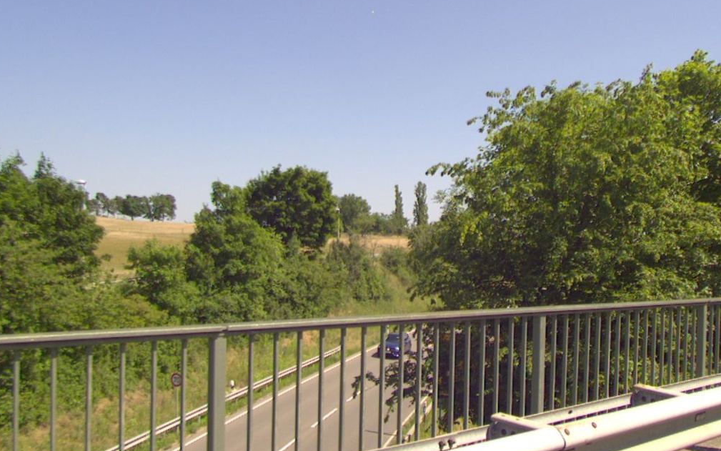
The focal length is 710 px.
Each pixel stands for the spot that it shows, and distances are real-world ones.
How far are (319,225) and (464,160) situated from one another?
147 feet

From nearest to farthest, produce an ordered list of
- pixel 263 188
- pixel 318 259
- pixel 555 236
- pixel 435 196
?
pixel 555 236 → pixel 435 196 → pixel 263 188 → pixel 318 259

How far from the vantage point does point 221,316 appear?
45127 millimetres

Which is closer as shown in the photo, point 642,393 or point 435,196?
point 642,393

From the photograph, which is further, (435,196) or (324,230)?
(324,230)

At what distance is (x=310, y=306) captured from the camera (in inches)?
2270

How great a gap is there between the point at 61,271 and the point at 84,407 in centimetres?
568

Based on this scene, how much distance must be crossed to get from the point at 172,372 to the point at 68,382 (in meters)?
7.88

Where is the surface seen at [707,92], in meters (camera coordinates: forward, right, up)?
(16.01, 7.86, 2.90)

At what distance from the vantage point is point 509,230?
12.9 meters

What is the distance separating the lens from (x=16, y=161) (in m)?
31.9

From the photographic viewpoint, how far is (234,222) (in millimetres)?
47859

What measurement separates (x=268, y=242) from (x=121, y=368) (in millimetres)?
20859

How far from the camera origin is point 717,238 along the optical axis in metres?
14.3

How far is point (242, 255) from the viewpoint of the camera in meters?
49.2

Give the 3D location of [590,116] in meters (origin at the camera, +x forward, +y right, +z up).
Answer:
(15.58, 5.07, 2.29)

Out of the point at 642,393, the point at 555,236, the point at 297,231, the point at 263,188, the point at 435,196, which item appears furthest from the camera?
the point at 297,231

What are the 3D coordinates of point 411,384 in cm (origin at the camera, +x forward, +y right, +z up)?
(1398, 103, -306)

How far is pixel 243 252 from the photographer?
49096mm

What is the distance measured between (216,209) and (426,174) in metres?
35.9

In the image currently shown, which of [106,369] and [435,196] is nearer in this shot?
[435,196]

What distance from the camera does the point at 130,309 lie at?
122ft

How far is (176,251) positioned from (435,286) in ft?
95.3
